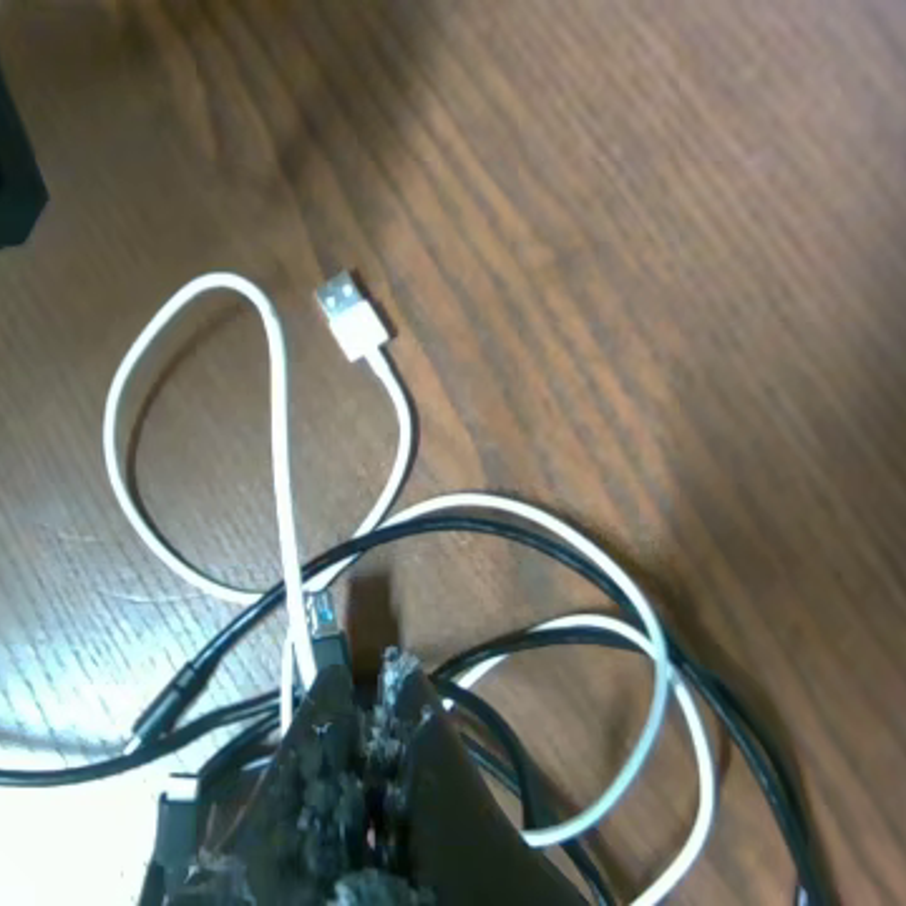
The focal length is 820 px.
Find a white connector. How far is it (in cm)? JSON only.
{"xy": [361, 330], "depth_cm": 25.0}
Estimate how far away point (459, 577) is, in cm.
24.1
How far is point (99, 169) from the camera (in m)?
0.270
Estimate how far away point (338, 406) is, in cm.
25.1
